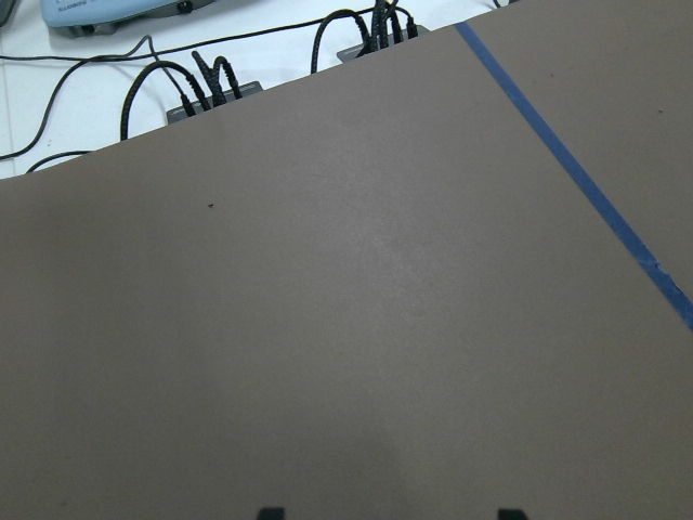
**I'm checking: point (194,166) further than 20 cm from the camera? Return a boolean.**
true

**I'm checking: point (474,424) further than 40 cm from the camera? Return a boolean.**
false

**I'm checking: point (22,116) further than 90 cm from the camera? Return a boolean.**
false

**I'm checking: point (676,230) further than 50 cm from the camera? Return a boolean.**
false

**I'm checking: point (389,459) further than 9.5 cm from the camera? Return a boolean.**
true

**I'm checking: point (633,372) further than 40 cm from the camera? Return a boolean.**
false

